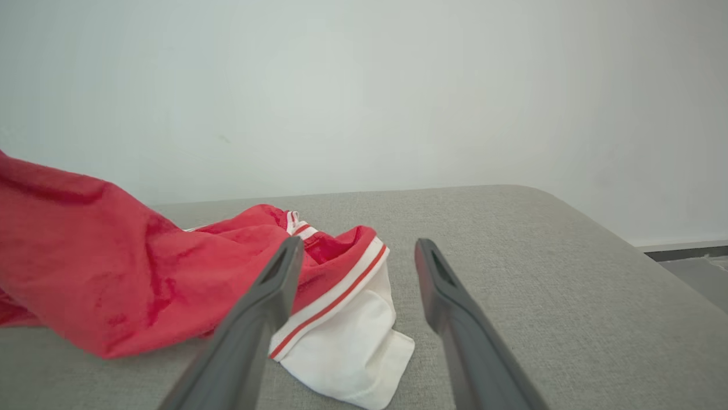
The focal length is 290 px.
Q1. is the camera less than 460 mm away from the spot at pixel x=536, y=82
Yes or no?
A1. no

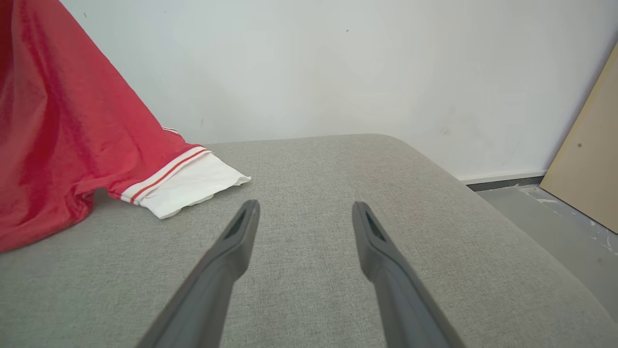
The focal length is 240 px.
Q2. is the camera less than 200 mm away from the spot at pixel x=223, y=280
Yes or no?
A2. yes

